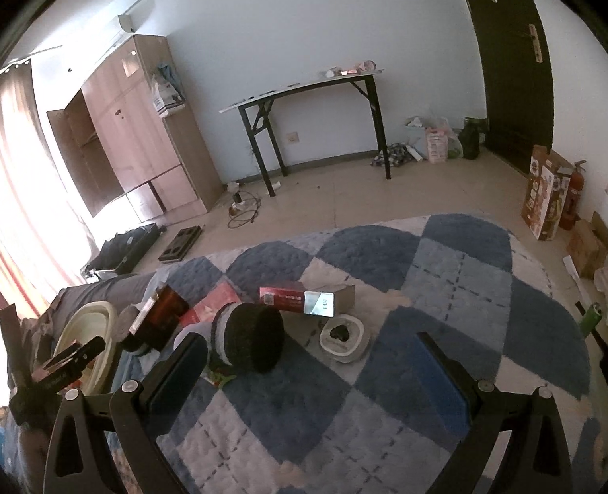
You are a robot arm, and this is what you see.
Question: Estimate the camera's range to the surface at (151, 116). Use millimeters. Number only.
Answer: 1306

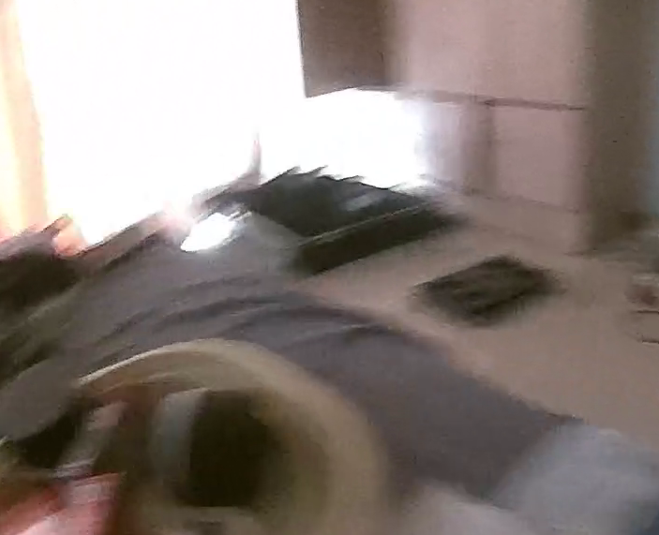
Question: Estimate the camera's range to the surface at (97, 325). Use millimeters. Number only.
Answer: 543

